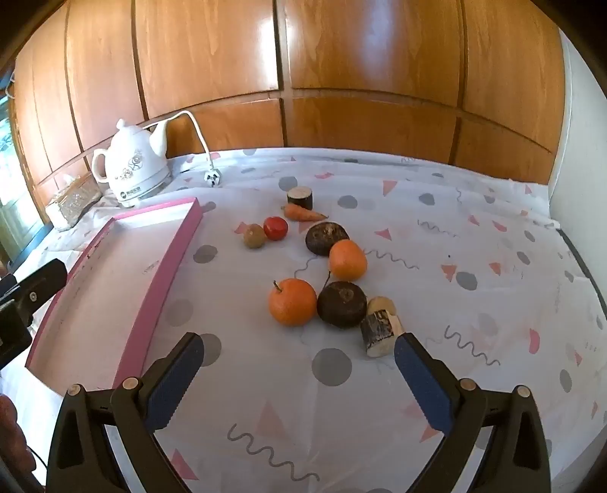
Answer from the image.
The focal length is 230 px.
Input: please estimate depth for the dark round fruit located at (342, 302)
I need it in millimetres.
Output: 187 mm
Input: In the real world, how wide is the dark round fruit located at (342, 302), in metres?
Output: 0.041 m
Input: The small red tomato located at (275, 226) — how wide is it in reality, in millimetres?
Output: 29 mm
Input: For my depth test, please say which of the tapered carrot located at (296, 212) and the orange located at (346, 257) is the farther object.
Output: the tapered carrot
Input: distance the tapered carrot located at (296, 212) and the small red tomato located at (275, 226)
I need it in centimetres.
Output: 4.7 cm
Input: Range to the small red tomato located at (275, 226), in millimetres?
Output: 271 mm
